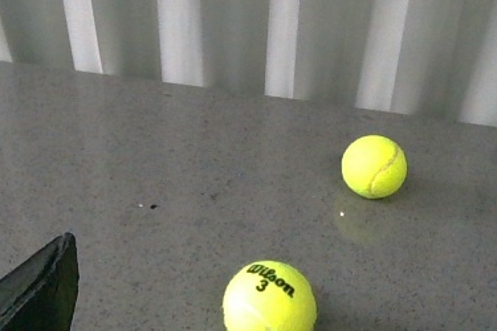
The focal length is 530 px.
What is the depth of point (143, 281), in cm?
44.6
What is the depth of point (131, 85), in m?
0.77
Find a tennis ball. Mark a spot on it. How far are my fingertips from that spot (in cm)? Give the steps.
Where the fingertips would meet: at (287, 255), depth: about 10.2 cm
Tennis ball: at (269, 301), depth: about 36.0 cm
Forward = object depth - fingertip depth = 36.0 - 10.2 = 25.8 cm
Right of the fingertips: about 1.1 cm
Down from the fingertips: about 8.5 cm
Total distance = sqrt(forward^2 + right^2 + down^2) = sqrt(25.8^2 + 1.1^2 + 8.5^2) = 27.2 cm
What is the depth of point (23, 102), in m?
0.71
